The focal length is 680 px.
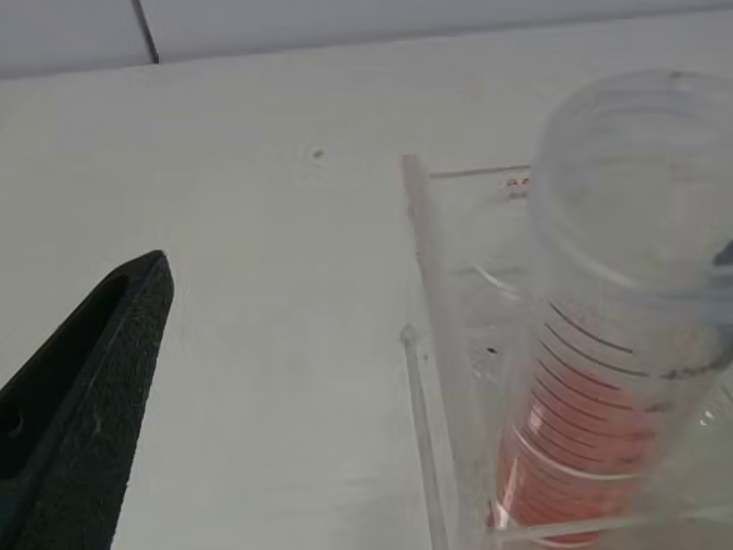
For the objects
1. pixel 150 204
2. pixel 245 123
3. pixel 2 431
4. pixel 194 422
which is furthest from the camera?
pixel 245 123

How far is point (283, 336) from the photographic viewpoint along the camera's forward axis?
0.213 m

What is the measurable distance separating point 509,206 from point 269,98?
0.117m

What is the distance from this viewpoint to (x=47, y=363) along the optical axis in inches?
3.56

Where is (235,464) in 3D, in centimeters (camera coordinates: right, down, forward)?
(-3.6, 5.2, 18.7)

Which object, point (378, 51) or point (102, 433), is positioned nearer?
point (102, 433)

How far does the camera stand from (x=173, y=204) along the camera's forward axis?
0.842ft

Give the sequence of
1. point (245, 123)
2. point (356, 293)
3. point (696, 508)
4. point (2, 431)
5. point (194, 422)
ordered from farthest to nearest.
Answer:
1. point (245, 123)
2. point (356, 293)
3. point (194, 422)
4. point (696, 508)
5. point (2, 431)

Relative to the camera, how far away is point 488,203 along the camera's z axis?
242mm

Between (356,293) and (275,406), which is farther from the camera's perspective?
(356,293)

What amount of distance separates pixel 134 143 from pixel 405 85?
11.4 centimetres

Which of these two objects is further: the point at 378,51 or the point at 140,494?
the point at 378,51

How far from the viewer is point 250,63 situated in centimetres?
31.0

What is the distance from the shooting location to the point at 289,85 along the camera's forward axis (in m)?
0.297

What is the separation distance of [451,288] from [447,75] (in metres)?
0.115

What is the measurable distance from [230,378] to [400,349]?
0.170 feet

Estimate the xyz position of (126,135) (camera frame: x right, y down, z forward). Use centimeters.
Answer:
(-9.9, -5.7, 28.5)

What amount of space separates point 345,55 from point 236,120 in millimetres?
60

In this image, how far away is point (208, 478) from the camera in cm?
18.5

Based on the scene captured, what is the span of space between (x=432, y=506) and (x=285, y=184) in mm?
134

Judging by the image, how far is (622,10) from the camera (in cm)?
32.2

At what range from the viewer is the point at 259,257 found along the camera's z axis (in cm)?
23.6

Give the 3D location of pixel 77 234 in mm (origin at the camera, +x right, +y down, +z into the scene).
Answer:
(-105, -15, 251)
